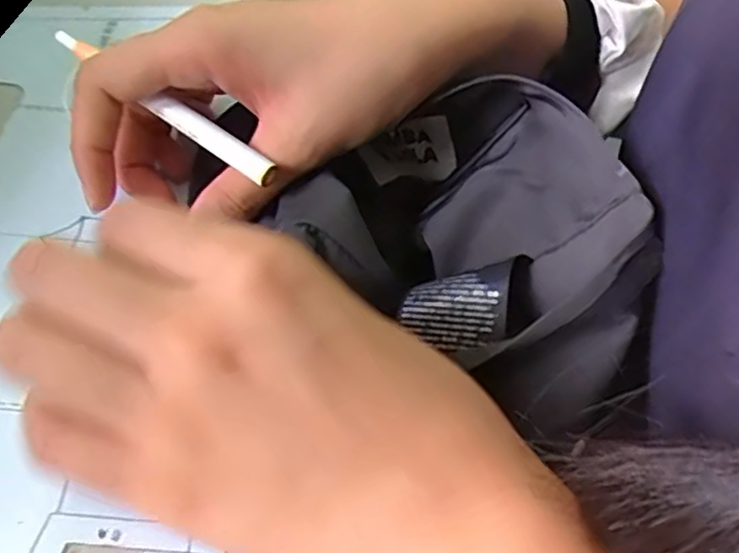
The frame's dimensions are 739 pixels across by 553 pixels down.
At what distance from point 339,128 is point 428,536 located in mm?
138

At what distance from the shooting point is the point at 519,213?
23.0cm

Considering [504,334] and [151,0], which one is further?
[151,0]

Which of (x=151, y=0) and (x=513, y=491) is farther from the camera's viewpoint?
(x=151, y=0)

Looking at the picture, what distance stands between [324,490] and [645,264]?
0.111 meters

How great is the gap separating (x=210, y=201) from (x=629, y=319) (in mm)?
149

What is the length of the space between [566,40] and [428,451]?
0.197 meters

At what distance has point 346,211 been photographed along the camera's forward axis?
0.743 ft

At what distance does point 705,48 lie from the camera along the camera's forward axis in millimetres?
185

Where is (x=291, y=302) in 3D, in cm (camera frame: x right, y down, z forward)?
(-1.8, 0.6, 15.2)

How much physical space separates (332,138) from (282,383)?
111 millimetres

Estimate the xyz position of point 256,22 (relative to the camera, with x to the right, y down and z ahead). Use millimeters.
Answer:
(-37, -83, 219)

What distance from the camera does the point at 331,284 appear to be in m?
0.167

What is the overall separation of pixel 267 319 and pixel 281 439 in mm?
27

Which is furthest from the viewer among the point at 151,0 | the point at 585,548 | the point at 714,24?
the point at 151,0

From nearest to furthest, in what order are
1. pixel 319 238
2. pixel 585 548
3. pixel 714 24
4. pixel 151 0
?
pixel 585 548
pixel 714 24
pixel 319 238
pixel 151 0

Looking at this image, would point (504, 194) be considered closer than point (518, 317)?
No

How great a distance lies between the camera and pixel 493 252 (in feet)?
0.745

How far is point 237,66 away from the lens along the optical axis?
0.221 m

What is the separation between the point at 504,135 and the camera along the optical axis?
0.252 metres

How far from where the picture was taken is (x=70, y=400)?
0.500ft

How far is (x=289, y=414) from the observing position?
14.8 cm

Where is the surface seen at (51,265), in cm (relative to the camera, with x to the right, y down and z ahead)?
(-7.4, -0.2, 15.6)
